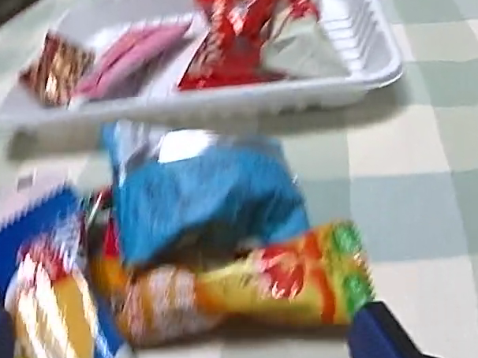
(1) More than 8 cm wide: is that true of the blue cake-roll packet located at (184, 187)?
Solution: no
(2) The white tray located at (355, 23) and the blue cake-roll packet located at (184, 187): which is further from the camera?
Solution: It would be the white tray.
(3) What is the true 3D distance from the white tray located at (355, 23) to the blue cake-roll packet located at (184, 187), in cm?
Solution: Approximately 22.2 cm.
